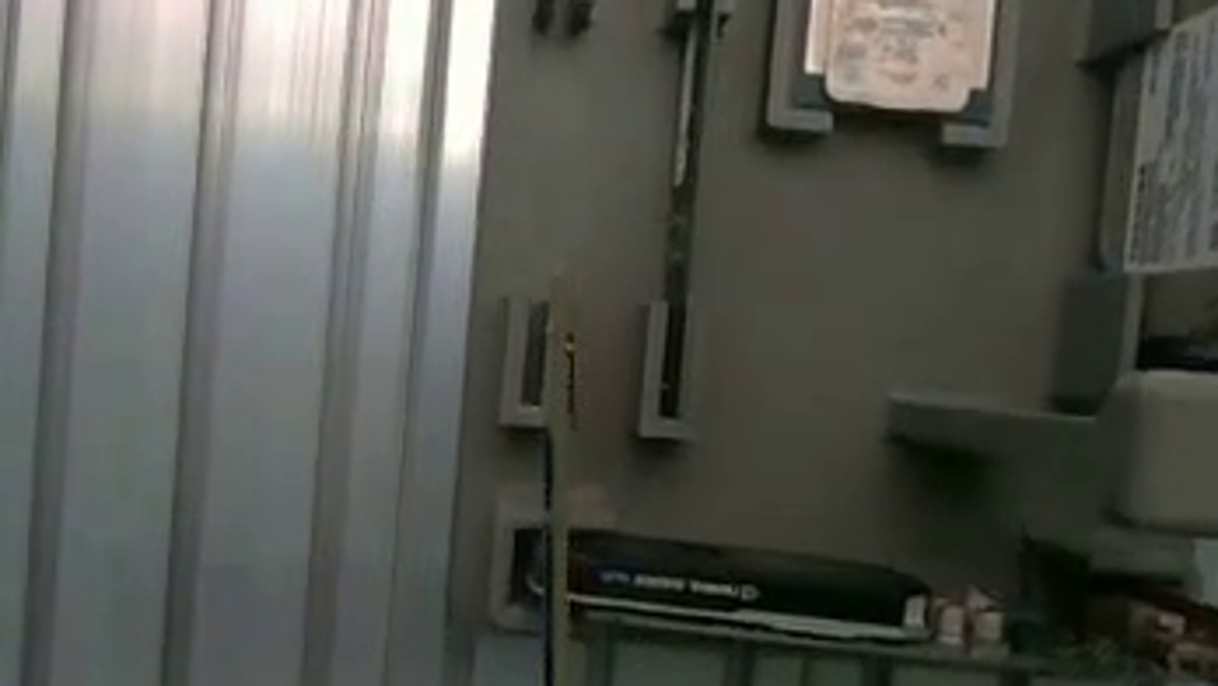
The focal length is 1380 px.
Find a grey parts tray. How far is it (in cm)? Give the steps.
Position in the image: (869, 250)
Edge pixels: (480, 226), (1069, 278)
Size in pixels = √((1069 − 480)² + (278 − 226)²) = 591 px
Actual size ≈ 16.2 cm
Distance = focal length × actual size ÷ size in pixels = 1380 × 16.2 ÷ 591 = 37.8 cm
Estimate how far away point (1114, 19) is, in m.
0.36
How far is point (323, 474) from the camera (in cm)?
38.4
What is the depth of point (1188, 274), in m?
0.32
